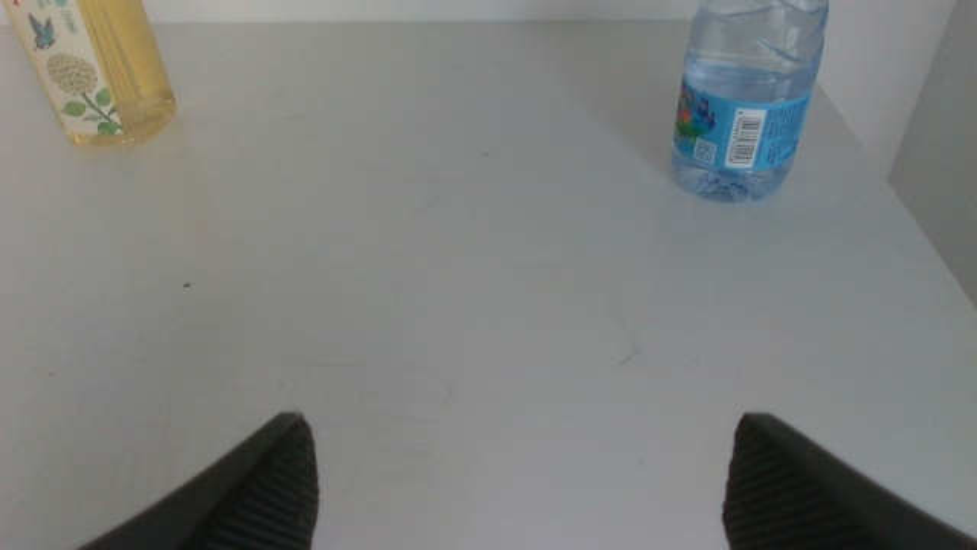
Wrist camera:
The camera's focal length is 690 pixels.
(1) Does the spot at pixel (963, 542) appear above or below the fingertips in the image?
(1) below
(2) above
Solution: (1) below
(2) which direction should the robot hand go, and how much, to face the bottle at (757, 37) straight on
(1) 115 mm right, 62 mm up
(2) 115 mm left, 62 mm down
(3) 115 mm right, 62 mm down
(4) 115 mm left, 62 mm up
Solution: (1) 115 mm right, 62 mm up
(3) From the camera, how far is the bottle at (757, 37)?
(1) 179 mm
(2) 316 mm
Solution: (2) 316 mm
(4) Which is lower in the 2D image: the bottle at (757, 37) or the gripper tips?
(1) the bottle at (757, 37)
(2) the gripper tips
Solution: (2) the gripper tips
